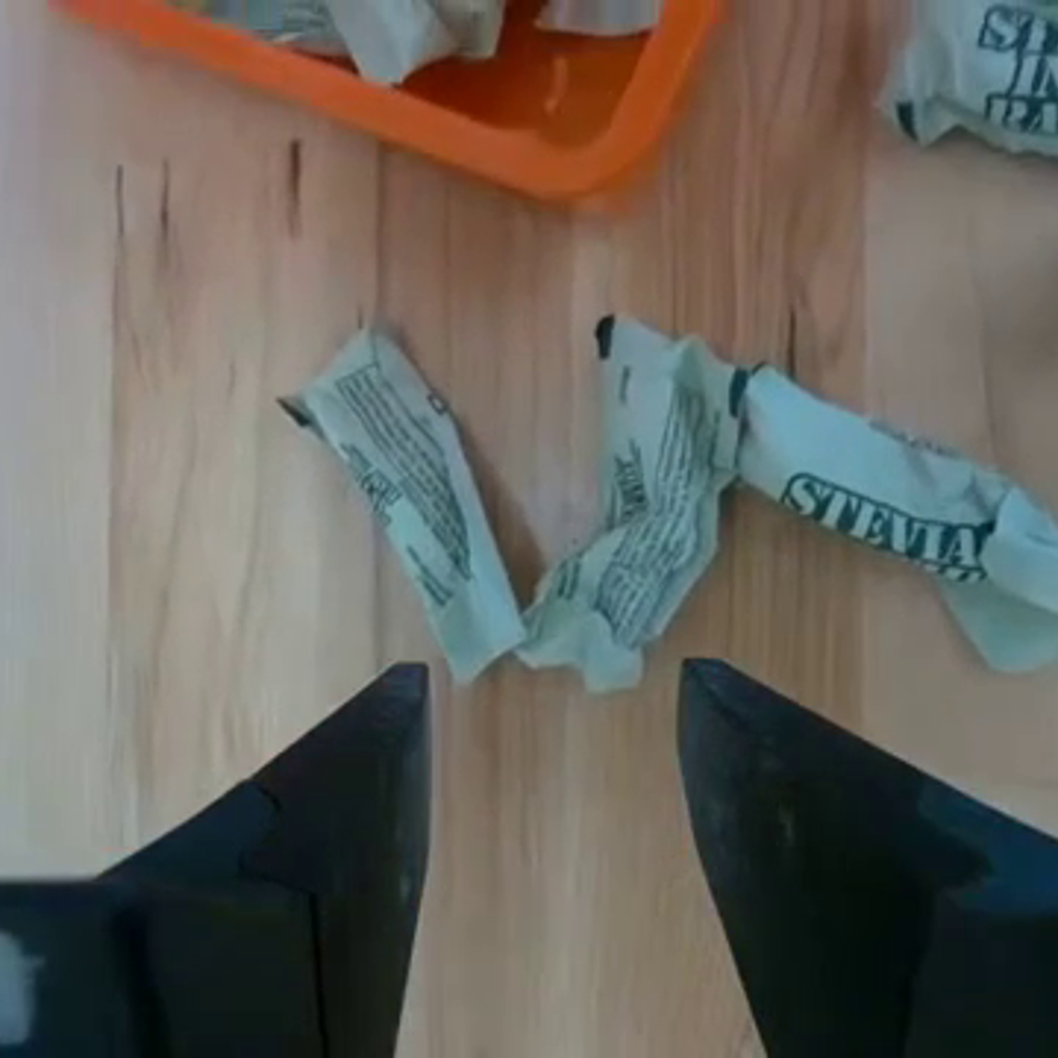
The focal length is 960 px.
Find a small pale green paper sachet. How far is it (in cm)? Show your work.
Location: (368, 407)
Endpoints: (336, 358), (515, 645)
Size in pixels = √((515 - 336)² + (645 - 358)²) = 338 px
True size ≈ 5.5 cm
Depth = focal length × true size / size in pixels = 960 × 5.5 / 338 = 15.6 cm
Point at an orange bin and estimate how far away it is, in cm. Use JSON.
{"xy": [545, 119], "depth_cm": 15.0}
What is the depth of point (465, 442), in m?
0.16
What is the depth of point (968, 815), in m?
0.07
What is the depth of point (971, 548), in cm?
12.5
